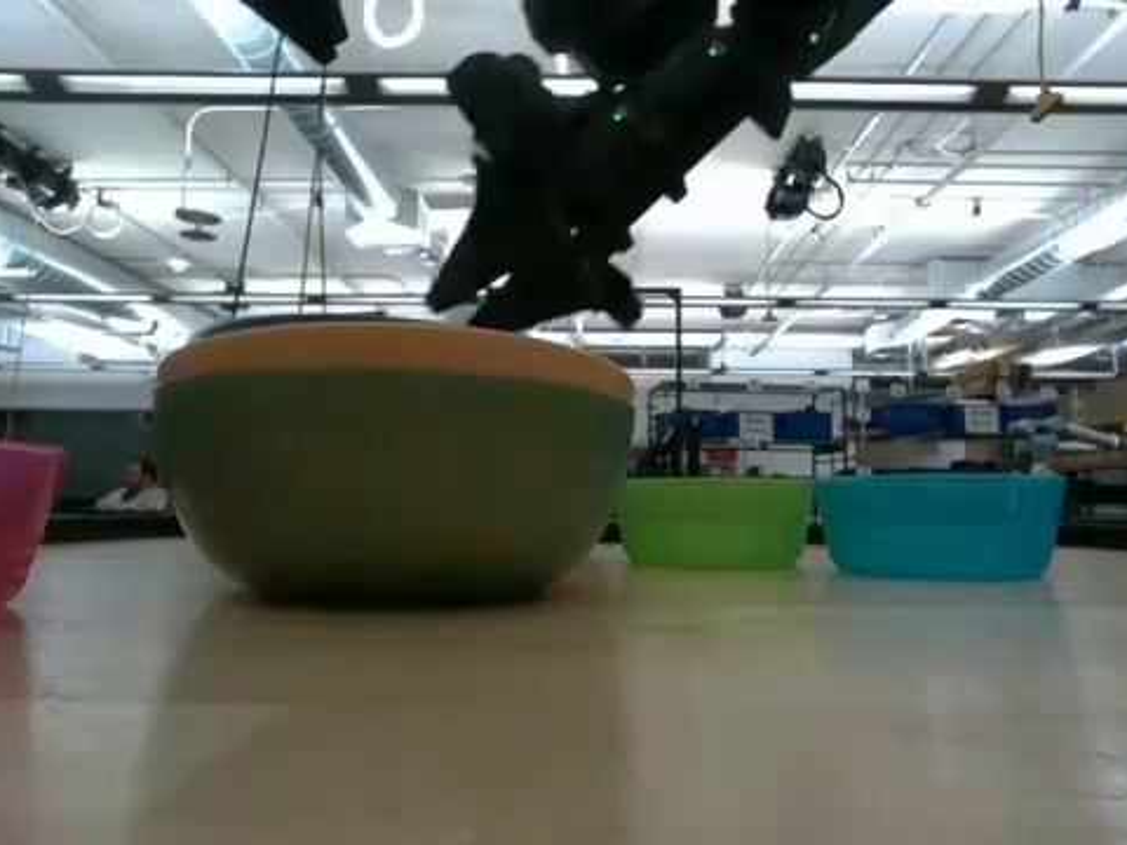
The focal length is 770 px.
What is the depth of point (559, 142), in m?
0.334
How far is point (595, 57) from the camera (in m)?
0.415
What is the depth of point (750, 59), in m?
0.395
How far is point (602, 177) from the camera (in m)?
0.387
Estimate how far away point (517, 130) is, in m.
0.319
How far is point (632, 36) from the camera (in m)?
0.408
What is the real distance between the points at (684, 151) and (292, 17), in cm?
22.7
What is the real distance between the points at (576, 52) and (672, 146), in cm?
8.9
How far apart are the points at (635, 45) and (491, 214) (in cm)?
12.3
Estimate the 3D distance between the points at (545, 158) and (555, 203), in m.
0.038
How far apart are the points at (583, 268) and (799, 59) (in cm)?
16.3
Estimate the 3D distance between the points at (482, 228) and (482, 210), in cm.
0.9
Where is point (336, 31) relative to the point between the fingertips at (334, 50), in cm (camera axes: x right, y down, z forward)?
0.7, -0.1, -1.9
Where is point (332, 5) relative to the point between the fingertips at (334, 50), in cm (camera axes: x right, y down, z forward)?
0.7, -1.1, -2.4
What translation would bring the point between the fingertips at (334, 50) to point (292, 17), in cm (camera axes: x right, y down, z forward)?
-2.4, -2.0, 0.4
